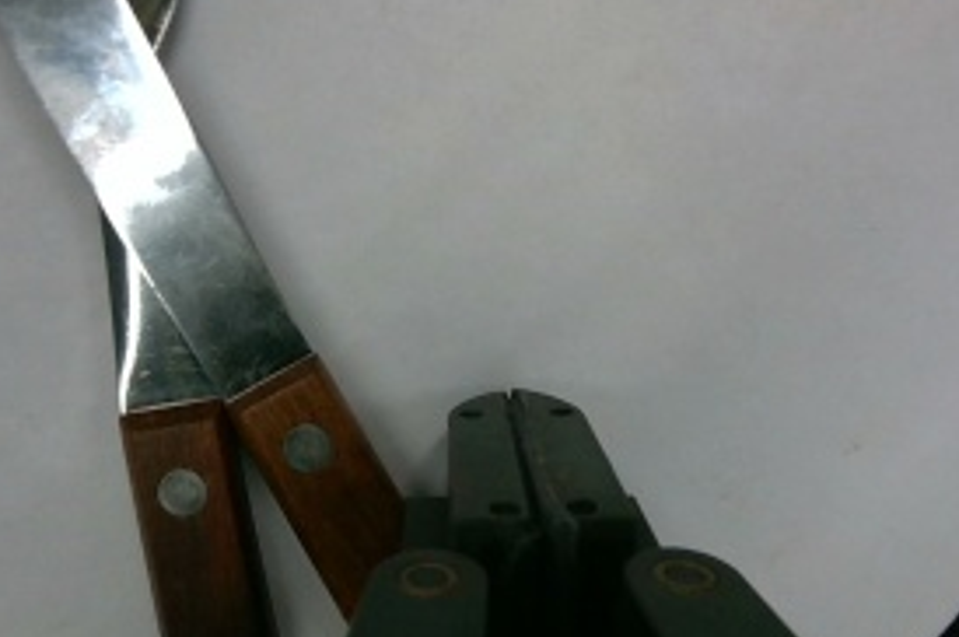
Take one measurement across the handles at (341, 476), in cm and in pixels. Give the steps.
Actual size ≈ 1.4 cm
Endpoints: (284, 509), (375, 457)
Size in the image = sqrt((375 - 284)^2 + (509 - 457)^2) = 105 px
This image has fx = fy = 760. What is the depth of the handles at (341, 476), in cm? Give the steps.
Depth = focal length * actual size / size in the image = 760 * 1.4 / 105 = 10.1 cm
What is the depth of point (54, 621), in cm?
10.0
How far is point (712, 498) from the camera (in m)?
0.114
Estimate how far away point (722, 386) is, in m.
0.113
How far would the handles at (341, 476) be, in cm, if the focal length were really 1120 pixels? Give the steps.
Depth = focal length * actual size / size in the image = 1120 * 1.4 / 105 = 14.9 cm
